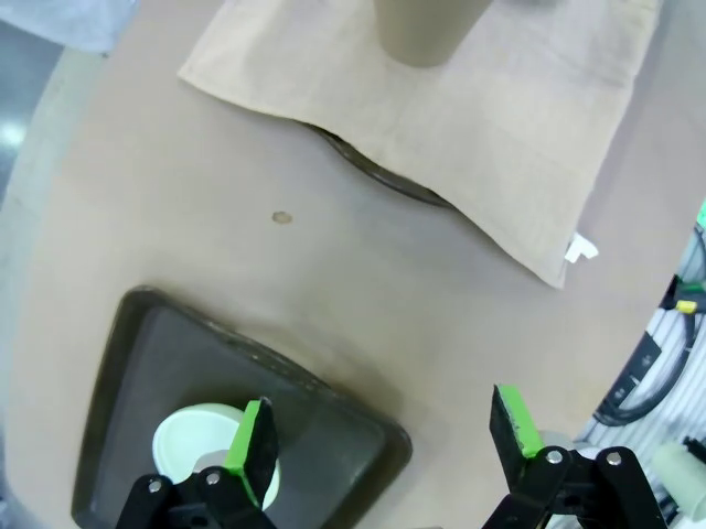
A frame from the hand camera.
Prompt: Estimate the camera's range to the spot at pixel (x=263, y=325).
A: 33.4 centimeters
B: 23.5 centimeters
Response: A: 33.4 centimeters

Prompt: Depth reading at the spot at pixel (x=93, y=430)?
A: 23.3 centimeters
B: 33.9 centimeters
C: 49.3 centimeters
D: 16.1 centimeters
Response: B: 33.9 centimeters

Prompt: What's the camera's distance to the spot at pixel (x=63, y=304)?
A: 56.2 centimeters
B: 33.8 centimeters
C: 20.3 centimeters
D: 12.2 centimeters
Response: B: 33.8 centimeters

Prompt: Looking at this photo, what's the depth of the spot at pixel (x=419, y=371)?
A: 16.1 centimeters
B: 33.7 centimeters
Response: B: 33.7 centimeters

Prompt: Would you say the spot at pixel (x=291, y=399) sits under 19 centimeters away from the camera?
A: No
B: Yes
Response: A: No

Prompt: The spot at pixel (x=142, y=35) closer than 70 centimeters to the lens?
A: No
B: Yes
Response: B: Yes

Prompt: Let me check the distance from the spot at pixel (x=93, y=430) to the spot at pixel (x=63, y=304).
A: 6.9 centimeters
B: 13.6 centimeters
Response: B: 13.6 centimeters

Prompt: How far would I have to move to get from the spot at pixel (x=40, y=239) to the spot at pixel (x=263, y=325) in a straight line?
A: 26.2 centimeters
B: 6.6 centimeters
C: 13.1 centimeters
D: 3.3 centimeters
Response: A: 26.2 centimeters

